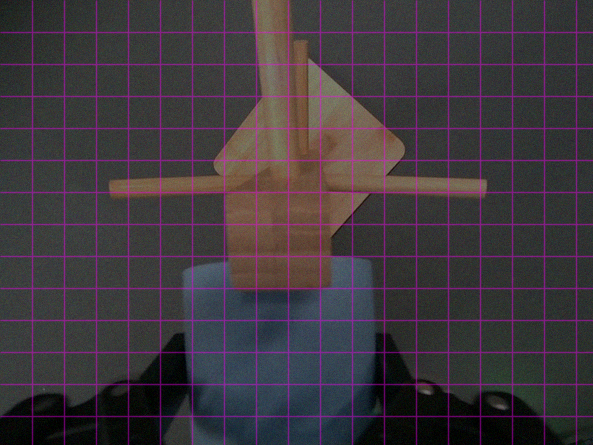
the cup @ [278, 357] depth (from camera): 11.7 cm.
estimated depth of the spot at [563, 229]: 42.4 cm.
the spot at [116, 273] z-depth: 45.1 cm.
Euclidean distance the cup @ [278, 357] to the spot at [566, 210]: 44.6 cm.
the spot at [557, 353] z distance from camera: 46.2 cm.
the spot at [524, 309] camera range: 44.9 cm.
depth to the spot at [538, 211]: 42.0 cm.
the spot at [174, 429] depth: 50.3 cm.
